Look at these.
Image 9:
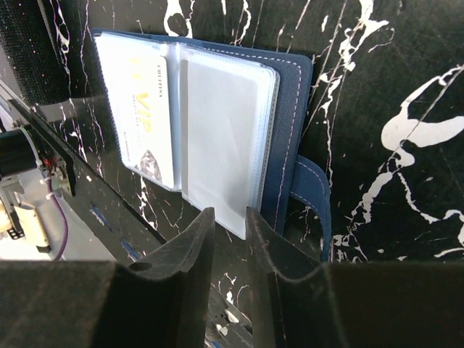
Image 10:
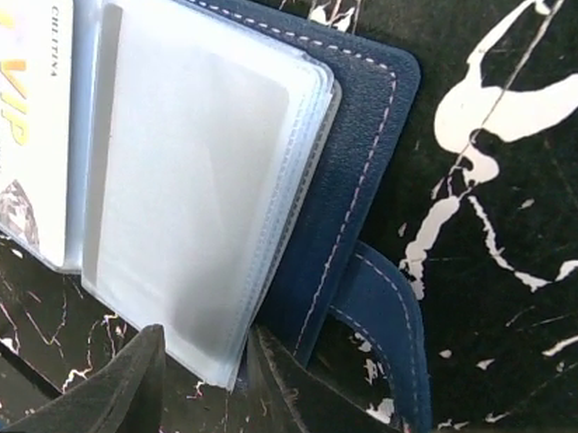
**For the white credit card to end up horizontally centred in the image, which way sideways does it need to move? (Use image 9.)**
Right.

